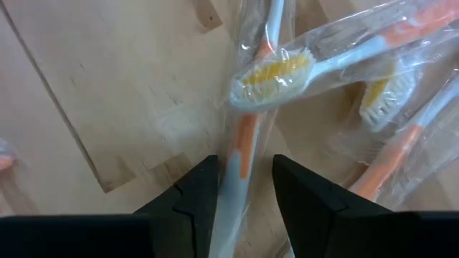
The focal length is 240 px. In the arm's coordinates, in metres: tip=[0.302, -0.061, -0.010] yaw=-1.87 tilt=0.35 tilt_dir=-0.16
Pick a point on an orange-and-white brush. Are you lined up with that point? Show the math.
Orange-and-white brush: pixel (247, 136)
Spot straight below the gripper: (250, 166)
Offset right in the image ≈ -0.001 m
Offset up in the image ≈ 0.014 m
Image right, in the arm's axes = (cos(yaw), sin(yaw)) = (cos(-1.87), sin(-1.87)) = (-0.295, -0.956)
Image up, in the arm's axes = (-sin(yaw), cos(yaw)) = (0.956, -0.295)
Move = offset right × image right + offset up × image up = -0.001 × (-0.295, -0.956) + 0.014 × (0.956, -0.295) = (0.014, -0.003) m
New position = tip + move = (0.302, -0.061) + (0.014, -0.003) = (0.316, -0.064) m
Distance to move = √(0.014² + (-0.003)²) = 0.014 m
Lined up (within 0.02 m)? 0.014 < 0.02, so yes
